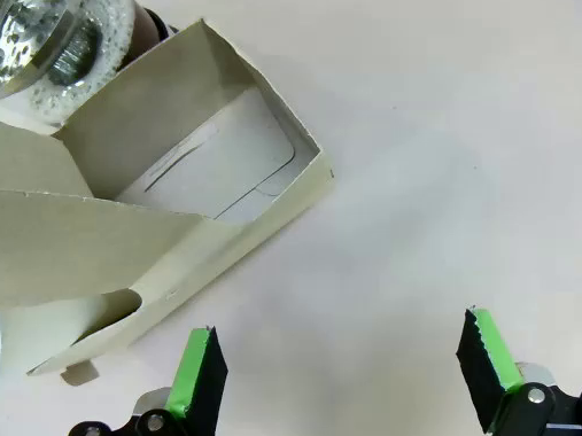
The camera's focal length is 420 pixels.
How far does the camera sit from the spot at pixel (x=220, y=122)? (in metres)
0.257 metres.
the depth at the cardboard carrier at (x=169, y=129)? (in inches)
9.4 inches.
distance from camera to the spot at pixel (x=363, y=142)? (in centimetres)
23.8 centimetres.
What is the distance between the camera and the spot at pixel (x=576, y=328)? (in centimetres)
20.3 centimetres.
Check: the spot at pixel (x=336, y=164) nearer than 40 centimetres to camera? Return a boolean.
True
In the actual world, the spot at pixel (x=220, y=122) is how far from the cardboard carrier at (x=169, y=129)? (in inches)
1.4 inches.
